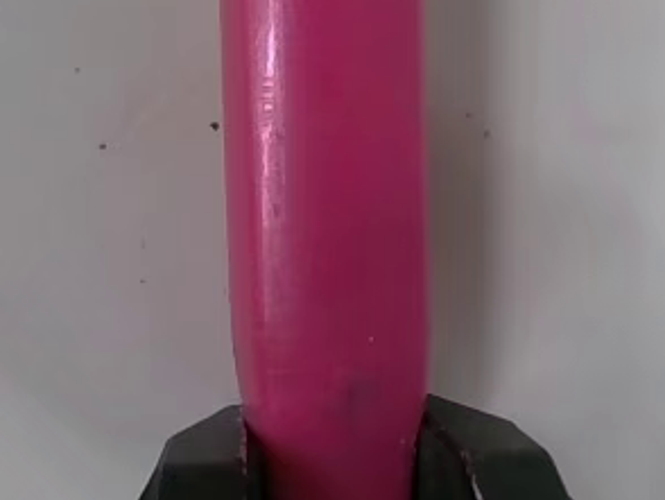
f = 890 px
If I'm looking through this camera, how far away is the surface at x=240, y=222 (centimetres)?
8.8
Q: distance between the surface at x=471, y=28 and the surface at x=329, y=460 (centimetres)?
5.4
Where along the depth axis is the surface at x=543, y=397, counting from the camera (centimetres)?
10.4
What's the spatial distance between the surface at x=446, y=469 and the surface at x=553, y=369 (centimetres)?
3.0
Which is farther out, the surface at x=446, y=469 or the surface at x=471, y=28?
surface at x=471, y=28
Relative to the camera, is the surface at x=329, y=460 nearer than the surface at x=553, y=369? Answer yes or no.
Yes
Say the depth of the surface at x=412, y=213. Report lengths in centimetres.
8.7
